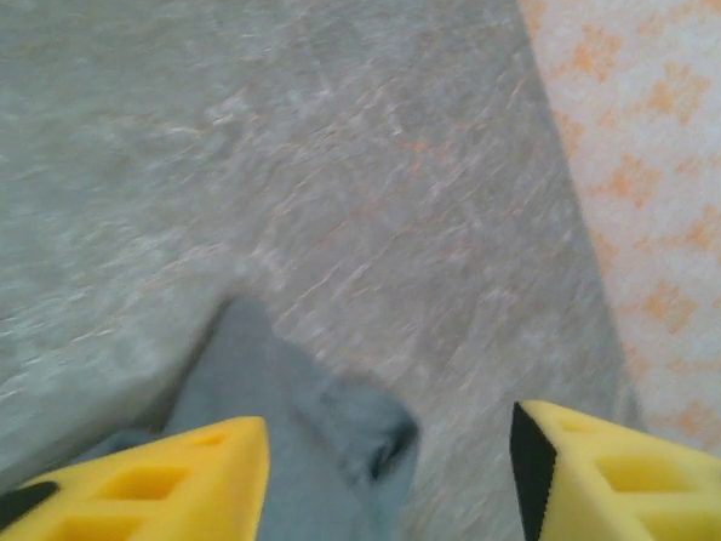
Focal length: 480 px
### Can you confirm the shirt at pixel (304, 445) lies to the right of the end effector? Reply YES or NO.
NO

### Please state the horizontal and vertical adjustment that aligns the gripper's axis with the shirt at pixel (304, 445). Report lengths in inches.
left 1.9 / down 5.8

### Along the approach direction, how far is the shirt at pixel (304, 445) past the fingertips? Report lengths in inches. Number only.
5.0

